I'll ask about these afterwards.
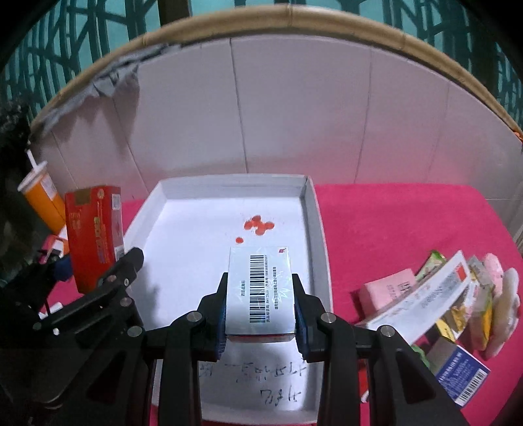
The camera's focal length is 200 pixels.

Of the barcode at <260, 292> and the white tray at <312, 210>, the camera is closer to the barcode.
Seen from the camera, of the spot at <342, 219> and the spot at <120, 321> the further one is the spot at <342, 219>.
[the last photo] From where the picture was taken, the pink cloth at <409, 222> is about 26 centimeters away.
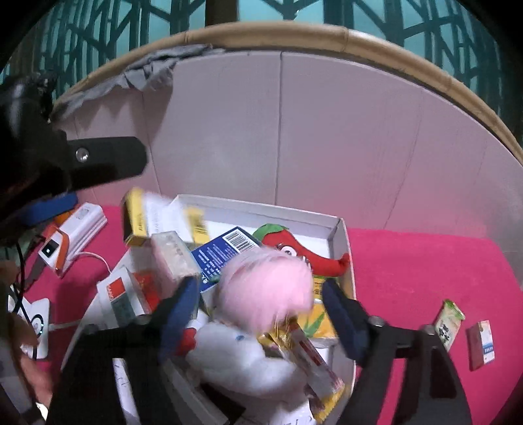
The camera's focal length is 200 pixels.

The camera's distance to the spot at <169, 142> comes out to 26 centimeters.
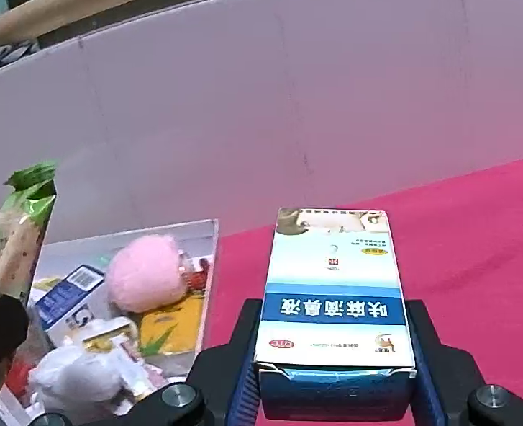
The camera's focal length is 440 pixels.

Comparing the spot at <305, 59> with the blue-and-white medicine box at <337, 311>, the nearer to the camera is the blue-and-white medicine box at <337, 311>.
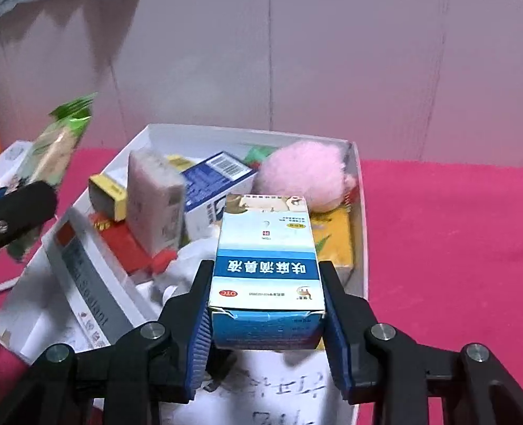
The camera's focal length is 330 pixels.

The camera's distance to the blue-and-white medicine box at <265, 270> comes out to 11 centimeters.
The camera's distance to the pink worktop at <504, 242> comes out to 27 centimeters.
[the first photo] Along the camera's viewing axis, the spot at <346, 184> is 34 centimeters out.
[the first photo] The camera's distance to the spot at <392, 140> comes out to 27 centimeters.
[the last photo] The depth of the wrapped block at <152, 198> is 22 centimeters.
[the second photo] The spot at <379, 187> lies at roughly 26 centimeters from the camera.
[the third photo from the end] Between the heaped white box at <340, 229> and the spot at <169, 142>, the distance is 27 centimeters.
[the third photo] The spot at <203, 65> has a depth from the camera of 42 centimeters.
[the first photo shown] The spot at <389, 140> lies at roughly 28 centimeters from the camera.
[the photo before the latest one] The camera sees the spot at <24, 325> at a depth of 14 centimeters.
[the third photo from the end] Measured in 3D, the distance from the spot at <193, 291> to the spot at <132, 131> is 29 centimeters.
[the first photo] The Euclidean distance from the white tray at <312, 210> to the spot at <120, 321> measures 24 centimeters.
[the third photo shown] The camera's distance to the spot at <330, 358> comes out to 10 centimeters.
